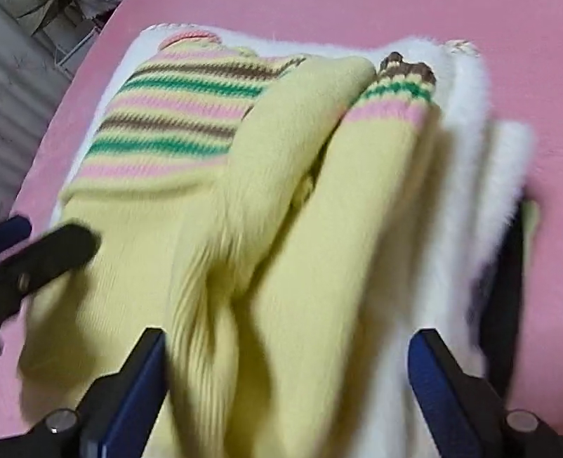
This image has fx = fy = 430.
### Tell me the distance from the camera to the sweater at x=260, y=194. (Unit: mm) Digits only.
140

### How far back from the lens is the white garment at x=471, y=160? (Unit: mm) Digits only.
183

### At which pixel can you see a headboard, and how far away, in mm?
no headboard in this image

